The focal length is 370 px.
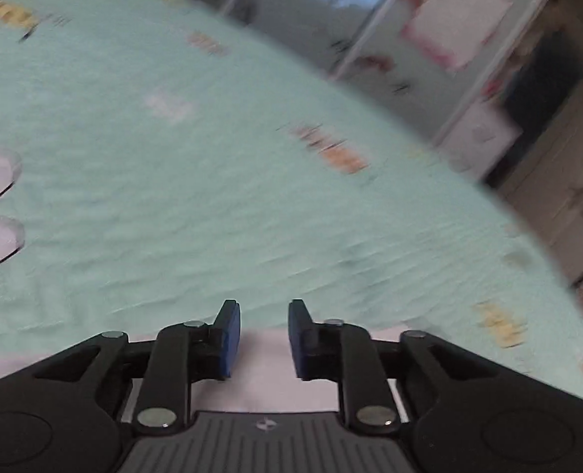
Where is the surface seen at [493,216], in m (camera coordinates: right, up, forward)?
(0.546, 0.048, 0.901)

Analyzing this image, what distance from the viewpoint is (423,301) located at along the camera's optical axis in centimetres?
32.9

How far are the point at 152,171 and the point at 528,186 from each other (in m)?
3.117

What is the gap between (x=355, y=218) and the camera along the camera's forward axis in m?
0.373

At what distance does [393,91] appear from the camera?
5.979 feet

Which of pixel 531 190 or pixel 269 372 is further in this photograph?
pixel 531 190

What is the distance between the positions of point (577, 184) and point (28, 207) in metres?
2.874

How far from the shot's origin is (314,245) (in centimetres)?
28.9

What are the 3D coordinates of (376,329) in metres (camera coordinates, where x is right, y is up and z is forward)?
(0.061, -0.066, 0.255)

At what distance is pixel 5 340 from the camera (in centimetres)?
10.8

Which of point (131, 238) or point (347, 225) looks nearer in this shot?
point (131, 238)

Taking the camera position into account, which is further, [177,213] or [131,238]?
[177,213]

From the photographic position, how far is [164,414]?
0.199 feet

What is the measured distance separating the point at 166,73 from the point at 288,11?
1.561m

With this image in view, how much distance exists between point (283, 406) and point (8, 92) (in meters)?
0.276

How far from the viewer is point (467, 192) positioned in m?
0.902

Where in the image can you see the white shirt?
(267, 385)

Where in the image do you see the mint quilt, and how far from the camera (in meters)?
(172,180), 0.245 meters

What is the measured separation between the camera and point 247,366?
159 millimetres
